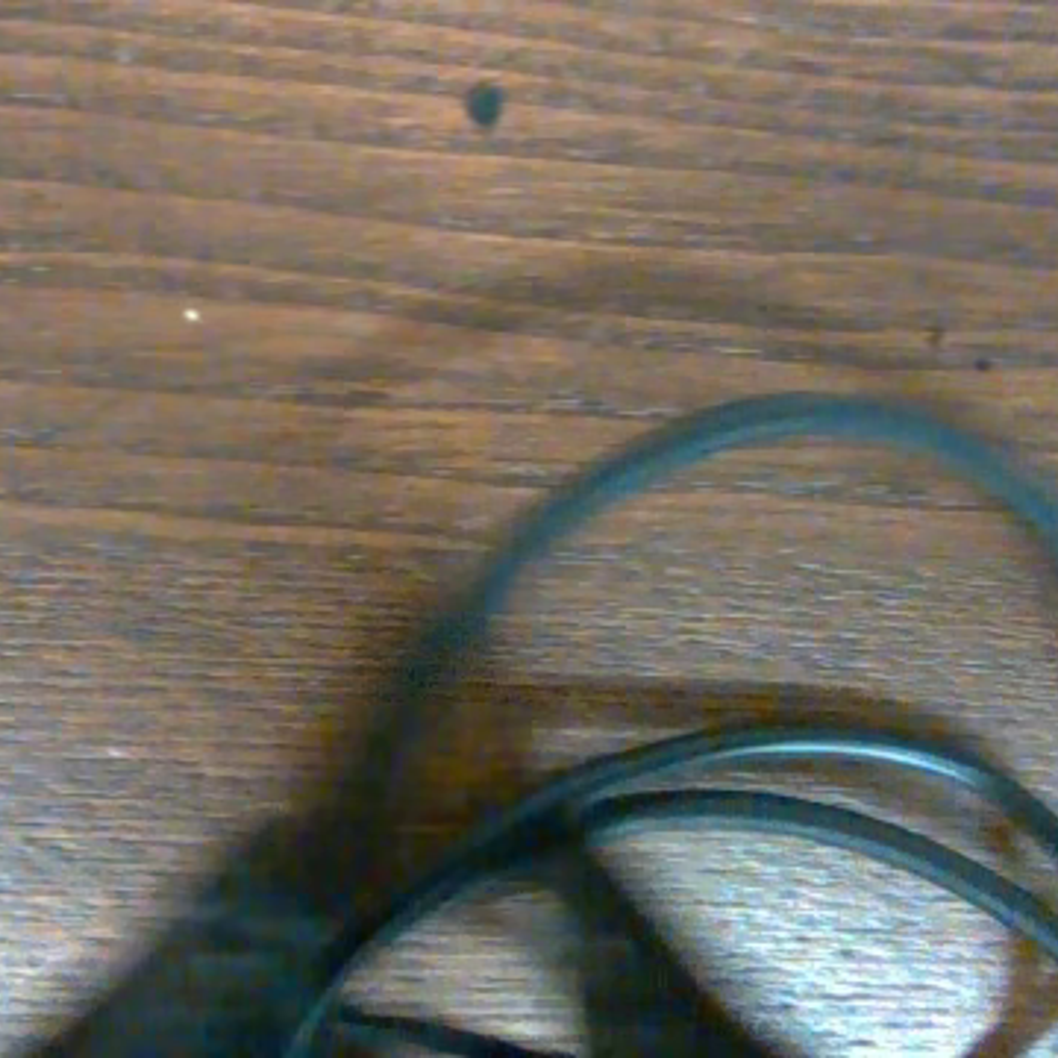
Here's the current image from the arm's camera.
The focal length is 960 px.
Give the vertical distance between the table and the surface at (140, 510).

About 0.000m

